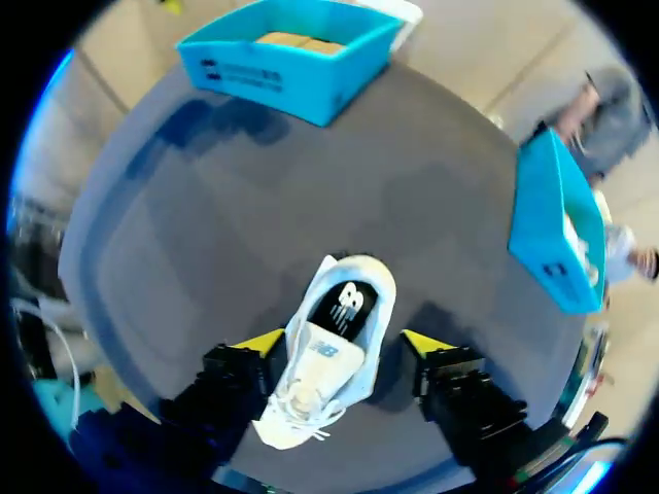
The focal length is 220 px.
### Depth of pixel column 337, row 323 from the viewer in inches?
Roughly 9.9 inches

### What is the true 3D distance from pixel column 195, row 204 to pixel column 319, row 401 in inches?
Roughly 12.7 inches

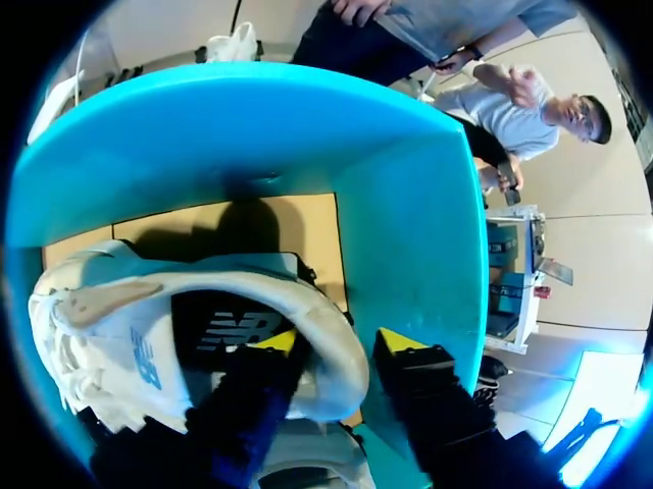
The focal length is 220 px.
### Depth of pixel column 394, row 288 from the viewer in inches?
Roughly 5.5 inches

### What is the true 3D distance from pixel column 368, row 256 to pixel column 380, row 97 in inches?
Roughly 4.7 inches

